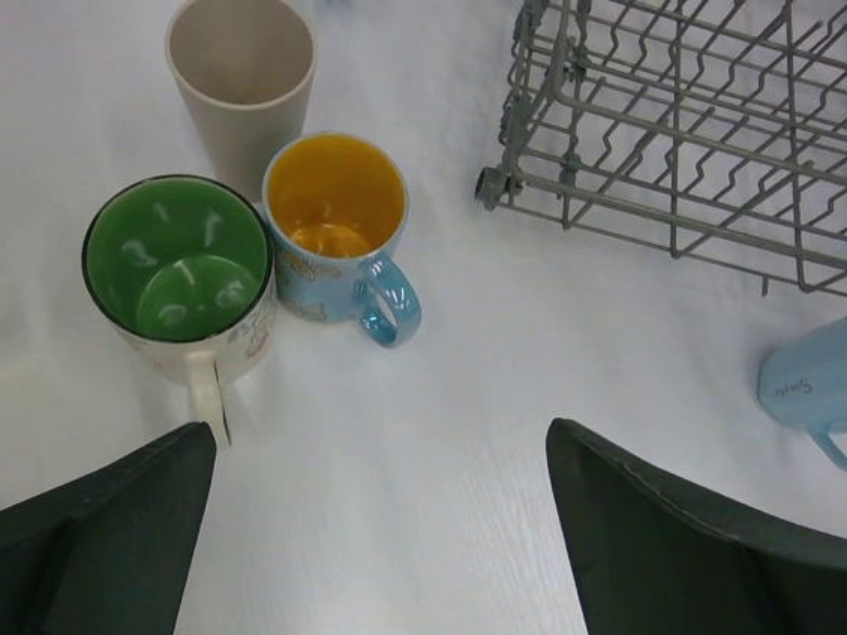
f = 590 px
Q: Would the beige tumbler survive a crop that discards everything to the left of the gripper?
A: No
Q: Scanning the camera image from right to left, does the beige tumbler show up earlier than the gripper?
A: No
